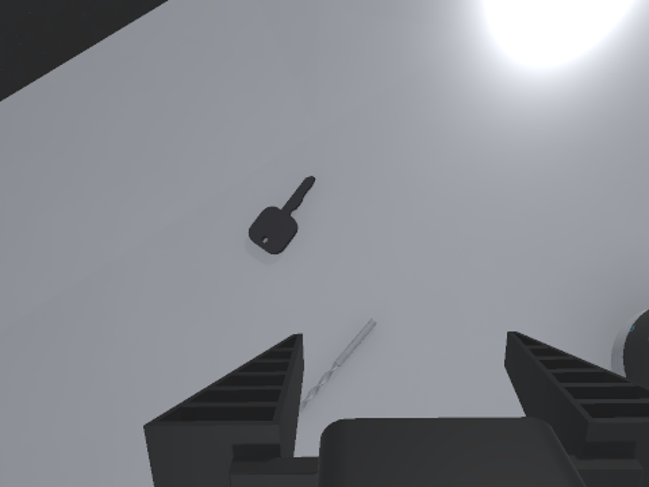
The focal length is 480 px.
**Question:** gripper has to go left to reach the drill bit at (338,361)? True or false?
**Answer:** True

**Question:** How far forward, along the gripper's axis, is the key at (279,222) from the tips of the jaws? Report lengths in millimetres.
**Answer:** That'd be 98 millimetres.

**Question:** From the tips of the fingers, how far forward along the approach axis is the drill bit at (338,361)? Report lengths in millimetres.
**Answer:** Still 47 millimetres.

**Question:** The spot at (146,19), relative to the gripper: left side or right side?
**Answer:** Should be left.

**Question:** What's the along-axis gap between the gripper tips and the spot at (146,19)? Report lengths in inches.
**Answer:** Still 8.3 inches.

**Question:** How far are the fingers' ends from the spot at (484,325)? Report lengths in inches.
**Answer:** roughly 2.9 inches

